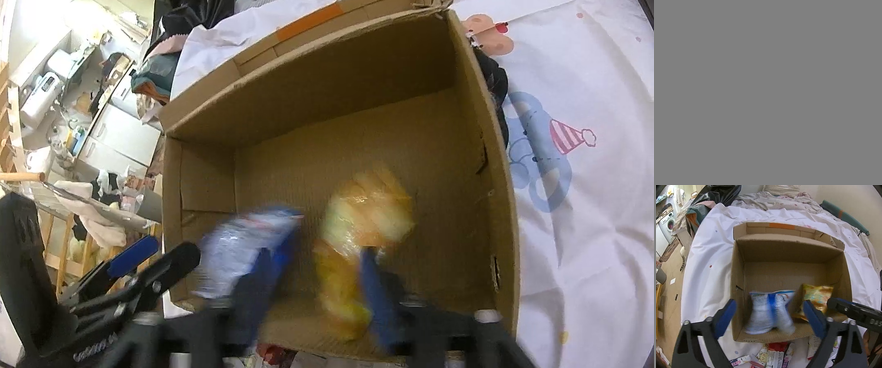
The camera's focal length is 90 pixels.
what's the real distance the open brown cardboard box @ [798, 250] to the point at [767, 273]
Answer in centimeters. They're about 10.4 centimetres apart.
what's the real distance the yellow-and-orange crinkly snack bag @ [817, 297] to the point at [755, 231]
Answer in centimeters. They're about 29.8 centimetres apart.
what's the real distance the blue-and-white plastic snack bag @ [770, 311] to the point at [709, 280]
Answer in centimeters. They're about 21.6 centimetres apart.
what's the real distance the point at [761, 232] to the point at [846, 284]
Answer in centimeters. They're about 32.6 centimetres apart.
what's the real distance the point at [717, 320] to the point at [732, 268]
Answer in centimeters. They're about 9.1 centimetres apart.
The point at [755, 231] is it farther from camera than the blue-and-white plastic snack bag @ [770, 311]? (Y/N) Y
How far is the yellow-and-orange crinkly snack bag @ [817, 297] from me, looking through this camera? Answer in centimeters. I'd say 20.4 centimetres.
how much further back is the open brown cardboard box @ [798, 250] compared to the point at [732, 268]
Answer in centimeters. Roughly 5.9 centimetres farther from the camera.
